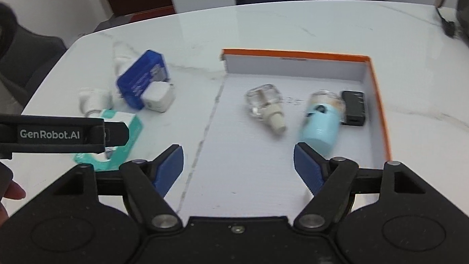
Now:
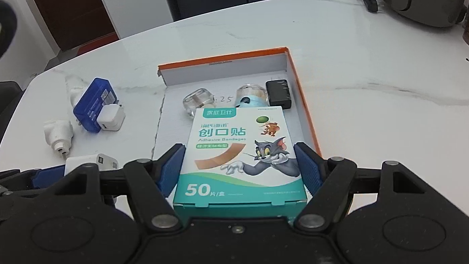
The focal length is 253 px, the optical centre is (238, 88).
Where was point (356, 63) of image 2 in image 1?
[431, 88]
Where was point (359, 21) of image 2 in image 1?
[434, 43]
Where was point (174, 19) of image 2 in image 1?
[237, 2]
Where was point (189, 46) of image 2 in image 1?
[257, 34]
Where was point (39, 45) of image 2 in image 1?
[91, 6]
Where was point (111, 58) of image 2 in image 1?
[167, 31]
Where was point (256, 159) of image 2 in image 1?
hidden
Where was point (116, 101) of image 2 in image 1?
[167, 79]
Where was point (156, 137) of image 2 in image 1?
[207, 129]
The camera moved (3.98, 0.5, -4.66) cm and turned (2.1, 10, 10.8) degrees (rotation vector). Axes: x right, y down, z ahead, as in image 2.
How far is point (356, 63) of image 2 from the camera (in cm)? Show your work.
Match in image 1: (431, 88)
Lens distortion: too large to triangulate
Depth ≈ 43.2 cm
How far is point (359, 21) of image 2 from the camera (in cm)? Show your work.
Match in image 1: (434, 43)
Lens distortion: too large to triangulate
Depth ≈ 53.2 cm
